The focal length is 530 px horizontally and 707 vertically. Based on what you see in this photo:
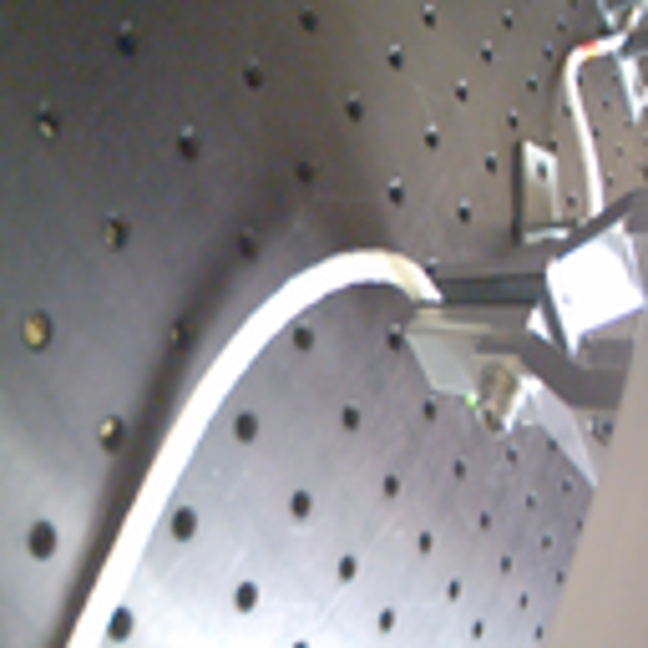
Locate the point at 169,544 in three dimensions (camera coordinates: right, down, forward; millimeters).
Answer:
(-36, 40, 120)

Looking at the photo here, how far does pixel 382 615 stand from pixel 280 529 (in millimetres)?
53

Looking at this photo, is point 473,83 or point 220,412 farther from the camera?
point 473,83

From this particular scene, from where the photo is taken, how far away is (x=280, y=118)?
0.140m

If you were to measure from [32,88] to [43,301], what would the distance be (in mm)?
35

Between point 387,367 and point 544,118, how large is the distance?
130 millimetres

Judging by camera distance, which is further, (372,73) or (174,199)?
(372,73)

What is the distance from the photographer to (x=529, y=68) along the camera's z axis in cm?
21.7

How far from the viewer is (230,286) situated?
0.131 m

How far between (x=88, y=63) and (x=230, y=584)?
10.2 centimetres

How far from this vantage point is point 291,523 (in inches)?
5.56

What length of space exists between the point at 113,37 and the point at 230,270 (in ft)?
0.169

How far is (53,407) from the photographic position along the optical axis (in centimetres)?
10.5

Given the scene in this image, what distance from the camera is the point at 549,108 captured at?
0.743 feet

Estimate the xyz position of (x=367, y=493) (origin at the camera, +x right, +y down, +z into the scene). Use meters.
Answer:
(0.014, 0.039, 0.157)

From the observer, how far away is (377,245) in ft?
0.524

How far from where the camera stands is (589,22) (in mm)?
261

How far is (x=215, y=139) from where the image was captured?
128 mm

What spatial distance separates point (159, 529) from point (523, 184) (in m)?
0.169

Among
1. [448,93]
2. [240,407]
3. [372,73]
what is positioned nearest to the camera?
[240,407]

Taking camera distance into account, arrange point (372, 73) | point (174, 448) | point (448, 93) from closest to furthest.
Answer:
point (174, 448), point (372, 73), point (448, 93)

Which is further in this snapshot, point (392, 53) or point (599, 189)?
point (599, 189)

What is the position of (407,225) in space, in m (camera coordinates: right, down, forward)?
(0.028, -0.023, 0.168)
